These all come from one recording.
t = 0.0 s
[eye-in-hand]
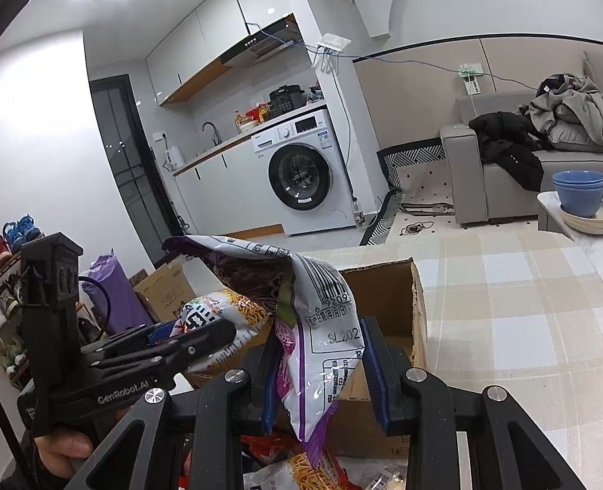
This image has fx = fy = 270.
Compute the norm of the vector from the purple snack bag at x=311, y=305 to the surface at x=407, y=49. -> 10.6 feet
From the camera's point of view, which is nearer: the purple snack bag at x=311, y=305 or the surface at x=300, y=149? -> the purple snack bag at x=311, y=305
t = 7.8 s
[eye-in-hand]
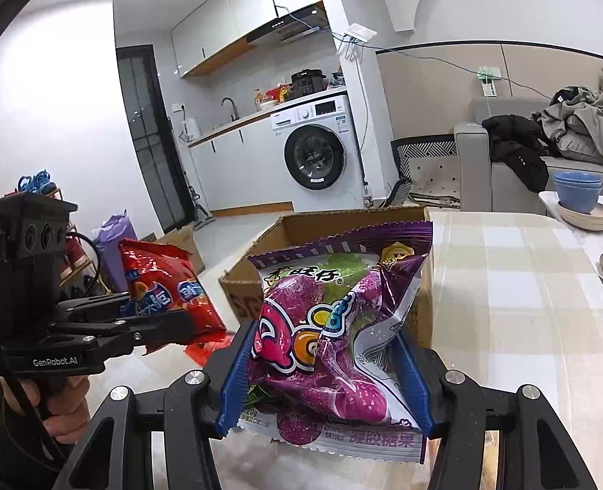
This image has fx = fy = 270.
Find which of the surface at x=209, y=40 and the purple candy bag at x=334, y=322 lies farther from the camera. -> the surface at x=209, y=40
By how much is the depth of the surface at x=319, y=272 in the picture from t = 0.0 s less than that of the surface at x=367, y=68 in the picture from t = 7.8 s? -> 6.6 feet
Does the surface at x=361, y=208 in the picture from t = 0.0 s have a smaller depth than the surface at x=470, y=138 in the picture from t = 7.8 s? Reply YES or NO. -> NO
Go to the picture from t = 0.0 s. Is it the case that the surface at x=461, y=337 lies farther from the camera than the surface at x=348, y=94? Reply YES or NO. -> NO
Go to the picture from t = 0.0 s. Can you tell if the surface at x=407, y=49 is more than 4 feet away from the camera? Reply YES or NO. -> YES
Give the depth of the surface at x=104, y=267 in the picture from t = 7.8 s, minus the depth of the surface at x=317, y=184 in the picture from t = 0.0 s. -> -3.0 feet
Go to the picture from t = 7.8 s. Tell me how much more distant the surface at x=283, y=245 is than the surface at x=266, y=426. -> 1.1 feet
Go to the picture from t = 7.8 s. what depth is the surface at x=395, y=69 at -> 8.2 feet
